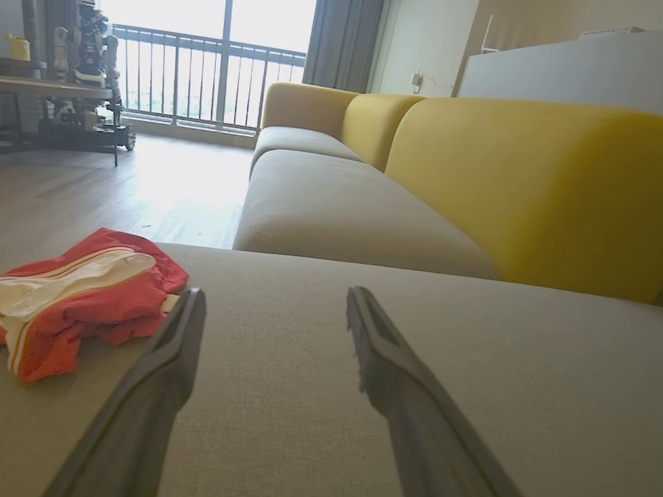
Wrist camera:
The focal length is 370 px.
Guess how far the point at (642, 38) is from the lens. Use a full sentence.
The distance from the camera to the point at (642, 38) is 102 centimetres.
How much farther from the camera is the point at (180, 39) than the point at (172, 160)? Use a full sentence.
The depth of the point at (180, 39) exceeds that of the point at (172, 160) by 83 centimetres.
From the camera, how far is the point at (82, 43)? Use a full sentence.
The picture puts the point at (82, 43) at a depth of 232 centimetres.
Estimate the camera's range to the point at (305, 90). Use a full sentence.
The camera sees the point at (305, 90) at a depth of 288 centimetres.
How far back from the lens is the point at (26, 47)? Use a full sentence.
Along the camera's viewing axis, the point at (26, 47) is 230 centimetres out.
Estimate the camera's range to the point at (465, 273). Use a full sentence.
Measured from the camera, the point at (465, 273) is 84 centimetres away.
